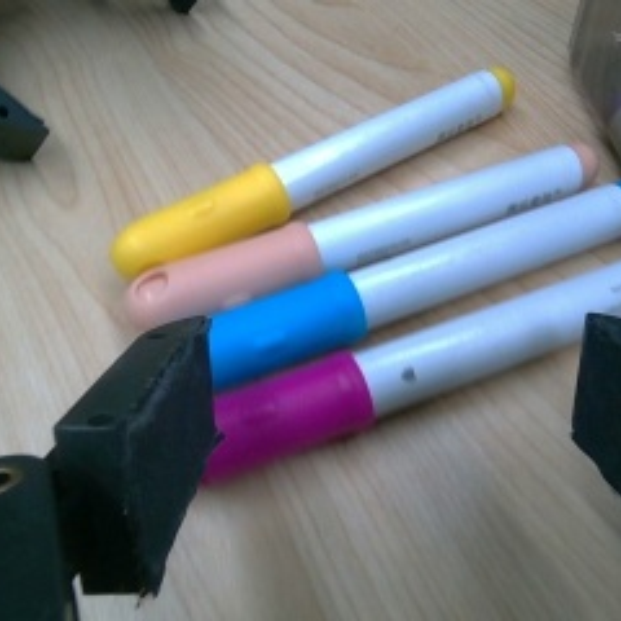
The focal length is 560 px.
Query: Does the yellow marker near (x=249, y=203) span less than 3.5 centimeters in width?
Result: Yep.
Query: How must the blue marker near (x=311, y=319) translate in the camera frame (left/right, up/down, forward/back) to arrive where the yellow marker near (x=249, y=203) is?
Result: Left by 1.7 centimeters, up by 3.0 centimeters, forward by 1.9 centimeters.
